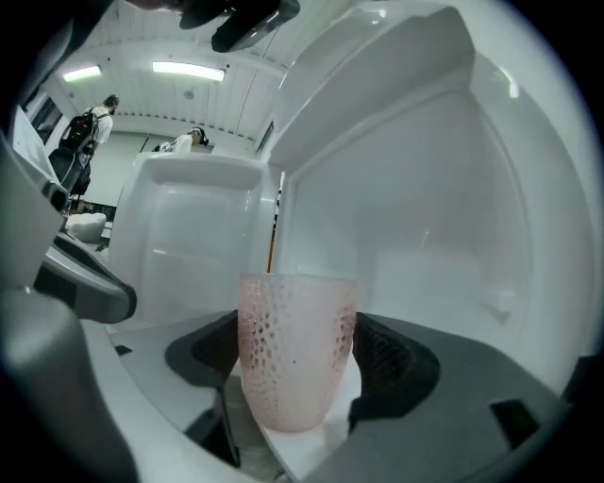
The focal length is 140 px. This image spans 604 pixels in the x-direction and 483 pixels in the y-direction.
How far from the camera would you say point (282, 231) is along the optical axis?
0.221 meters

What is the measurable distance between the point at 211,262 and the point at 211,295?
0.058 meters

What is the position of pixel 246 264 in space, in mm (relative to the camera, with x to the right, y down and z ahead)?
(-89, 38, 222)

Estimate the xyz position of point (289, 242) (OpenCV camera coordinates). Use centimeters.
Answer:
(-1.8, 0.3, 22.1)

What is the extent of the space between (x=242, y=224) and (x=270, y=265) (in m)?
0.086

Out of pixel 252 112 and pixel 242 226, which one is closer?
pixel 242 226

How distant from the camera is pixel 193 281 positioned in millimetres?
208

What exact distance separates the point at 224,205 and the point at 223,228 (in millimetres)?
43

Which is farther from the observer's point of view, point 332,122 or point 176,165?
point 176,165

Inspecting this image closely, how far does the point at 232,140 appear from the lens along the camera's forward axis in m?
2.699

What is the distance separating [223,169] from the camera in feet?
0.686

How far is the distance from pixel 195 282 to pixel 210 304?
0.151 ft

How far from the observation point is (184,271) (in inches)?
8.08

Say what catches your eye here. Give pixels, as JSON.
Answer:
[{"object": "cup", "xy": [295, 349]}, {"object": "white ledge", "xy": [311, 453]}]

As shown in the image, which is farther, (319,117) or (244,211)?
(244,211)

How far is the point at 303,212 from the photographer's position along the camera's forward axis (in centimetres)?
22.6

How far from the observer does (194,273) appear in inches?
8.26

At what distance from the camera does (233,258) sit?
0.224m
